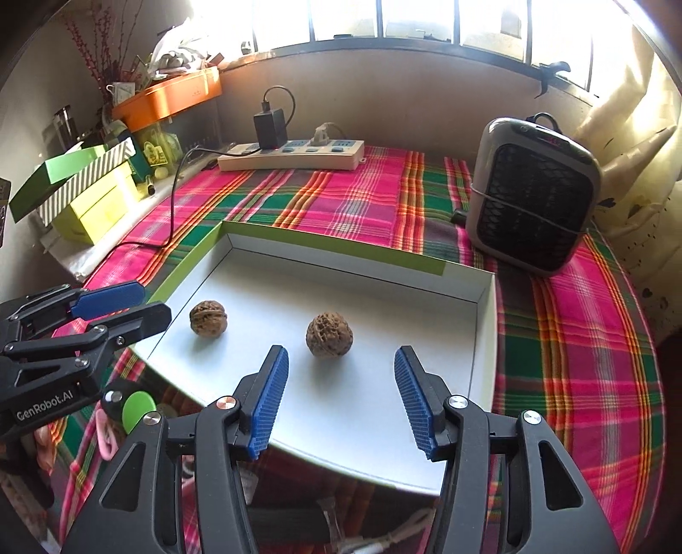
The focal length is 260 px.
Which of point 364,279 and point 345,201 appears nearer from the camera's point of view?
point 364,279

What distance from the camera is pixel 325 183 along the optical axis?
335 millimetres

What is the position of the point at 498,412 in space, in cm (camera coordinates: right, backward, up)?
(10.4, -13.4, -8.3)

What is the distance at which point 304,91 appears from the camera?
42.7 centimetres

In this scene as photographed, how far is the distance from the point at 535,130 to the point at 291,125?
494 millimetres

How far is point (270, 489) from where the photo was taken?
115mm

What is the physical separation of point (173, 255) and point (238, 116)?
0.442 meters

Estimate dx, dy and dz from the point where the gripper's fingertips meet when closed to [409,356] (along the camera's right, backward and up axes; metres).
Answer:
(0.028, 0.025, 0.007)

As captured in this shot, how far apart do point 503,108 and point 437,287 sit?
401mm

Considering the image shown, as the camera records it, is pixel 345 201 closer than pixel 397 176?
Yes

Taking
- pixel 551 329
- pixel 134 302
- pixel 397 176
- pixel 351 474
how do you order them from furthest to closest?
pixel 397 176, pixel 551 329, pixel 134 302, pixel 351 474

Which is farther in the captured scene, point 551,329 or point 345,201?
point 345,201

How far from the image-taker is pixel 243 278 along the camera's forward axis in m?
0.223

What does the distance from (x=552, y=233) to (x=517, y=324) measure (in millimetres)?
83

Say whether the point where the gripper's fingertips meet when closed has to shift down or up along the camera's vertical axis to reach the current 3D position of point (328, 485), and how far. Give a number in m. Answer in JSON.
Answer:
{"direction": "down", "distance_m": 0.076}

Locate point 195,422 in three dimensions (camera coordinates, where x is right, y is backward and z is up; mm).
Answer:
(-45, -66, -43)

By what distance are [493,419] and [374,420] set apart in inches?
3.40

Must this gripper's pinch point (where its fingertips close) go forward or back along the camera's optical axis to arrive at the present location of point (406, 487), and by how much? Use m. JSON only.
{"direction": "back", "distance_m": 0.042}

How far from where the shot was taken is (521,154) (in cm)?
14.6

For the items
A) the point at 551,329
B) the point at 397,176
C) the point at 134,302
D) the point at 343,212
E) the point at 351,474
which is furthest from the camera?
the point at 397,176

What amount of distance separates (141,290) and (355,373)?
0.527 feet

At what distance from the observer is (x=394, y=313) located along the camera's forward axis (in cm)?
18.9

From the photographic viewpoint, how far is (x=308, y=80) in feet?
1.337

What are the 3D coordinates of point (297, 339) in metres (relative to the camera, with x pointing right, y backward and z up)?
(-0.029, -0.181, -0.038)

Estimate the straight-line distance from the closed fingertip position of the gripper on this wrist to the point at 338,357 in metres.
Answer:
0.042

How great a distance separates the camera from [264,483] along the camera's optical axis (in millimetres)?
117

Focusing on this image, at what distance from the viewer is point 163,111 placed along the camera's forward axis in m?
0.332
